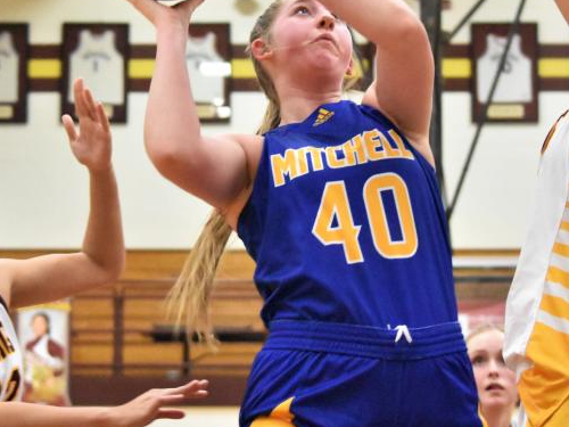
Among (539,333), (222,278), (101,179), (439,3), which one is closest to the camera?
(539,333)

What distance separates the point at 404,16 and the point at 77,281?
1.62 metres

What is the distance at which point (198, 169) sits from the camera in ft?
9.22

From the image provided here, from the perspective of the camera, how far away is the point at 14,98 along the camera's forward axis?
13.4 m

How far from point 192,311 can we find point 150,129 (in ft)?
1.60

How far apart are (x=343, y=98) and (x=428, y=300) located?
2.00 feet

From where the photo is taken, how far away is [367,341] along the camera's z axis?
2682 mm

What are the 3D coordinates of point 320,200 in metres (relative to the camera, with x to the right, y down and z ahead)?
(0.08, -0.03, 2.81)

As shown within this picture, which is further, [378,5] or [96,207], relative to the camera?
[96,207]

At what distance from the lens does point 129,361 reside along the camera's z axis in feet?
42.3

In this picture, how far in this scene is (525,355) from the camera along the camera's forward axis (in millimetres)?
2595

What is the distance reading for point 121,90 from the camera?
13.4 metres

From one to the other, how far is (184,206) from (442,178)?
3.53m

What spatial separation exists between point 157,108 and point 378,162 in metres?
0.48

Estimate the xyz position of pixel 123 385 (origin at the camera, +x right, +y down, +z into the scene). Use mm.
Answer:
(-1395, 1490, 11706)

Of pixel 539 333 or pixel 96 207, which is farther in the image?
pixel 96 207

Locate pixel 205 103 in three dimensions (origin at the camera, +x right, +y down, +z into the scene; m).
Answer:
(-0.78, -1.09, 13.25)

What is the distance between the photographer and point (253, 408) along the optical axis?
8.96ft

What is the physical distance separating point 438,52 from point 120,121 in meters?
4.17

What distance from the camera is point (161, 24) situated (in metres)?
2.95

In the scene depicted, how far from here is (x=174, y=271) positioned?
43.0 ft

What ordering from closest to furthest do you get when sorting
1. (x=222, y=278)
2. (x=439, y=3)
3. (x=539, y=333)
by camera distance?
(x=539, y=333), (x=439, y=3), (x=222, y=278)

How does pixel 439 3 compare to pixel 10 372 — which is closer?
pixel 10 372
